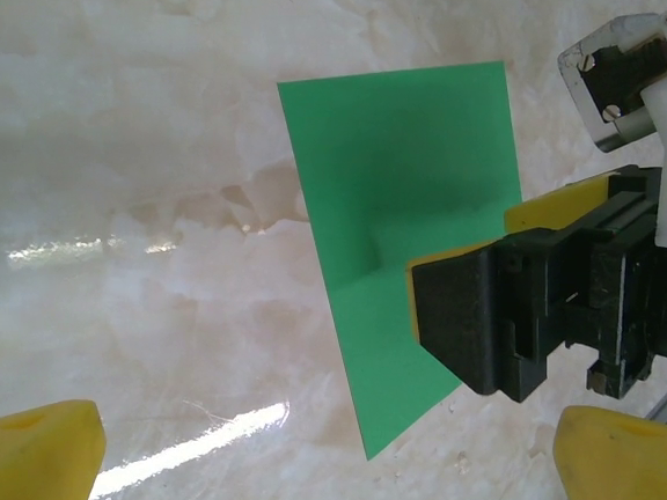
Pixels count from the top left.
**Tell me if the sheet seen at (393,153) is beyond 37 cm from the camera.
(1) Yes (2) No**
2

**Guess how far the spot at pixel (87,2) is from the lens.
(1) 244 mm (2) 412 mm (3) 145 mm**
3

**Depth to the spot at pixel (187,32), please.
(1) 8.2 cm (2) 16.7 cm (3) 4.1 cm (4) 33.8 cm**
2

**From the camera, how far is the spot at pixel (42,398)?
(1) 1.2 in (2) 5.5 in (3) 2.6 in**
2

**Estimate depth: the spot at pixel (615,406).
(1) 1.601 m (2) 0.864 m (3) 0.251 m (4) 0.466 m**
4

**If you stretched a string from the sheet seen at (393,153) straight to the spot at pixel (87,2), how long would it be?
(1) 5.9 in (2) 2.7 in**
1

